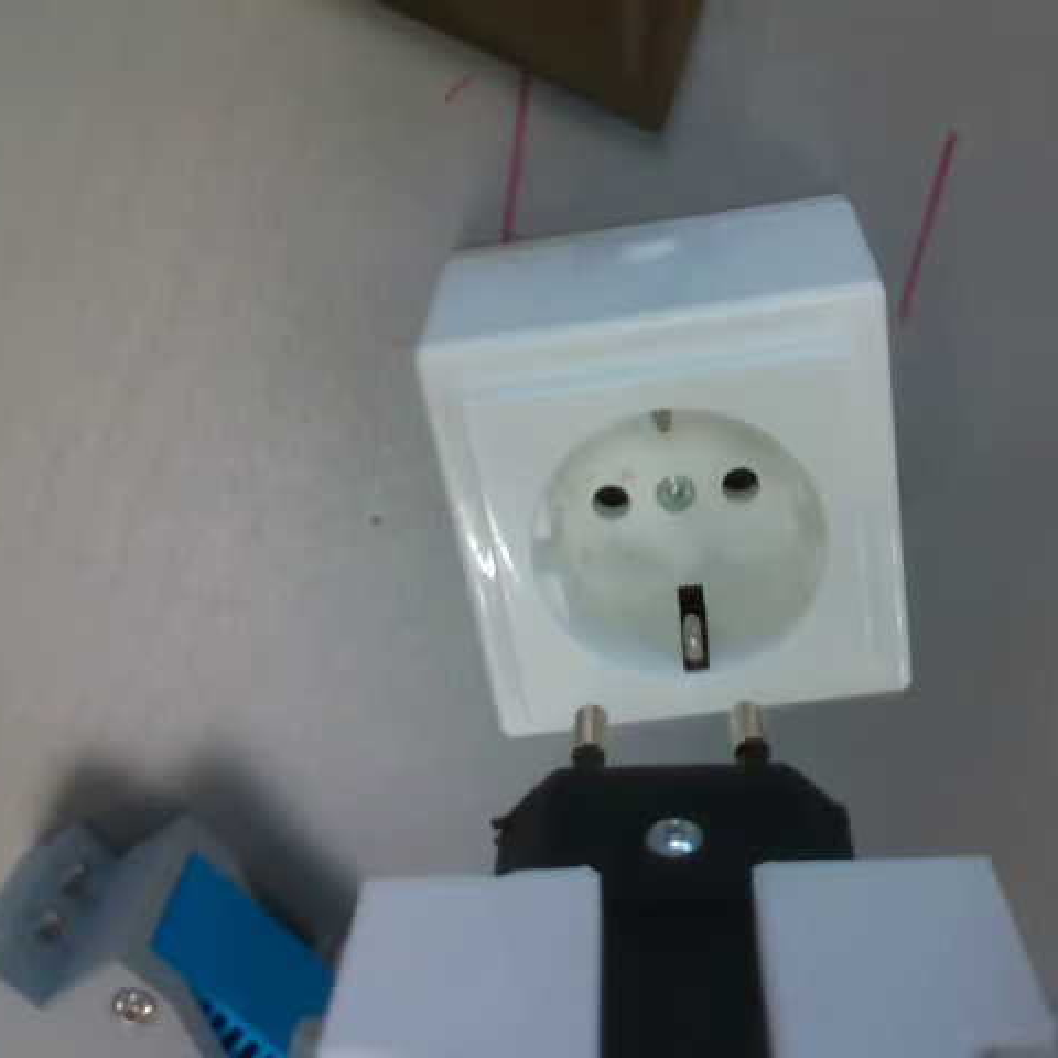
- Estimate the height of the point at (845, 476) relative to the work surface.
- 2.0in
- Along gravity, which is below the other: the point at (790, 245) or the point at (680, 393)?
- the point at (790, 245)
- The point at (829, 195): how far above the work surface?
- 0.0in
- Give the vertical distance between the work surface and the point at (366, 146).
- 0.0in
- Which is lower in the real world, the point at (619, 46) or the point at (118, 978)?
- the point at (619, 46)
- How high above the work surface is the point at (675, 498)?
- 1.3in
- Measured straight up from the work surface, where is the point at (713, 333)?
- 1.9in
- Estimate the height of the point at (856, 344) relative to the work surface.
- 1.9in
